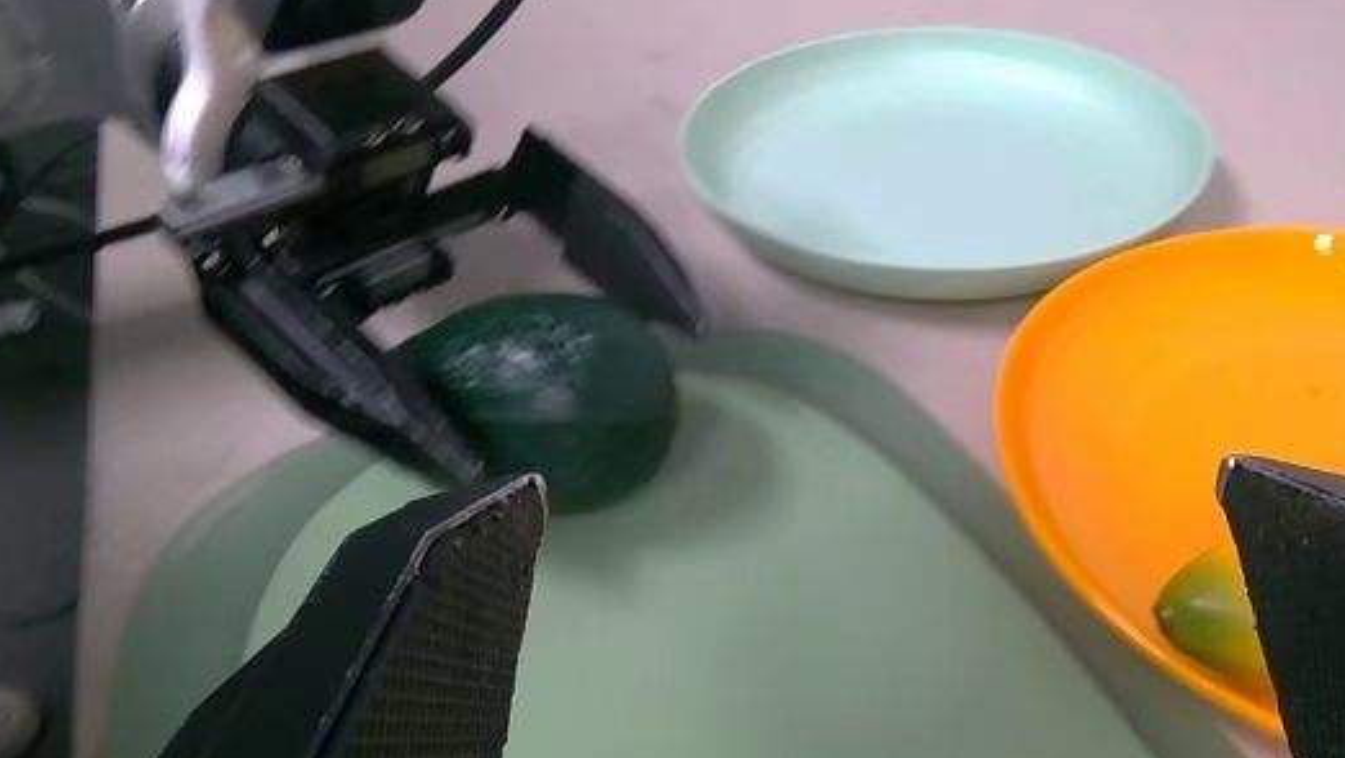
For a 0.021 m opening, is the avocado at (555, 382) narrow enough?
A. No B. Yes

A

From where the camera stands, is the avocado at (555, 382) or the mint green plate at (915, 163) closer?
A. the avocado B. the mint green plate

A

